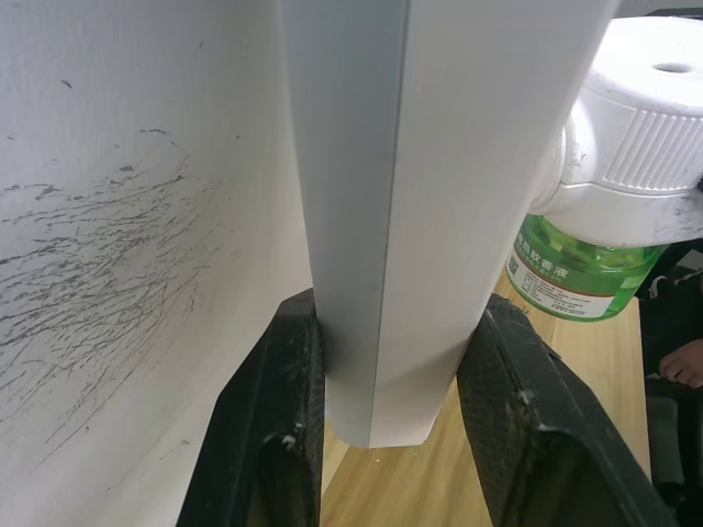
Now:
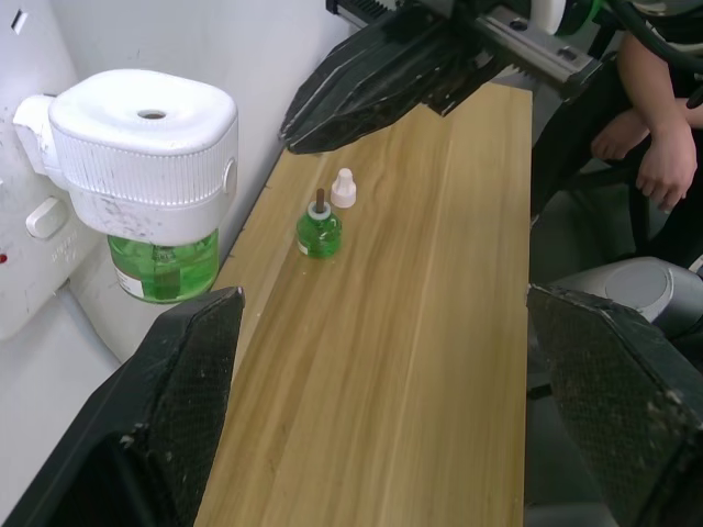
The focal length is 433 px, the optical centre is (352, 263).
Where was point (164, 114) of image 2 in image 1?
moved
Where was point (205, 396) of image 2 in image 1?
on the gripper
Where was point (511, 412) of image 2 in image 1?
out of view
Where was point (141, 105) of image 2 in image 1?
moved
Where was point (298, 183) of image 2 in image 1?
hidden
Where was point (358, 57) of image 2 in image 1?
moved
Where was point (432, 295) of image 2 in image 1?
out of view
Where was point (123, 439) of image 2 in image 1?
on the gripper
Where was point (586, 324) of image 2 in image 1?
on the gripper
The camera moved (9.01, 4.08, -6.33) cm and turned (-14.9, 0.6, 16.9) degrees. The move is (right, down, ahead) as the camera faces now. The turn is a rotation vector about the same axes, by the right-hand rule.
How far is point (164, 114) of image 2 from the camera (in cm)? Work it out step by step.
Same point in image 1: it moved, so can't triangulate
Depth by eye ≈ 13.5 cm
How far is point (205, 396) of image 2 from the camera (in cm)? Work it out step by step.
Same point in image 1: it moves with the camera, so can't triangulate
Depth by eye ≈ 7.7 cm
